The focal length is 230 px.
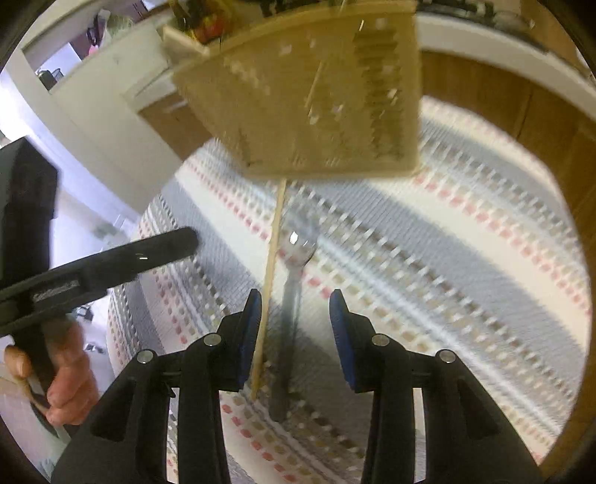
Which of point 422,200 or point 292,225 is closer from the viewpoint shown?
point 422,200

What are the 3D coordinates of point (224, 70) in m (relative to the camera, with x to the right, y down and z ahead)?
(-0.050, -0.118, 0.120)

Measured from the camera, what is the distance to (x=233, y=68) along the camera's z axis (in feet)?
0.39

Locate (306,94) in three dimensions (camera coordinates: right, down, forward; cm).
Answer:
(0.6, -10.0, 13.2)

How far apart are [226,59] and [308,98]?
65 mm

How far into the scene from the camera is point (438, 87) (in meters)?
0.26

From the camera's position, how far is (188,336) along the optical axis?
18.7cm

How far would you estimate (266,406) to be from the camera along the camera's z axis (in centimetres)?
13.7

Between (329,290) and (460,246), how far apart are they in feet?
0.35

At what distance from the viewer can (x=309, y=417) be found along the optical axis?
0.409 ft

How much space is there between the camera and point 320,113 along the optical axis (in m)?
0.15

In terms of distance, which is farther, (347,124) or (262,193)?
(262,193)

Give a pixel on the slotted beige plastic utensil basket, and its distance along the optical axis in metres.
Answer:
[317,93], 0.130 metres

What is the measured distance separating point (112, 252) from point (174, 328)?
140mm

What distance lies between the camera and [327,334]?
150mm

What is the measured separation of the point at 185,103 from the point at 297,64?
0.54m

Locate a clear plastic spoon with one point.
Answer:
(294, 276)

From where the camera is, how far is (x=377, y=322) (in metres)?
0.14

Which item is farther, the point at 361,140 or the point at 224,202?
the point at 224,202
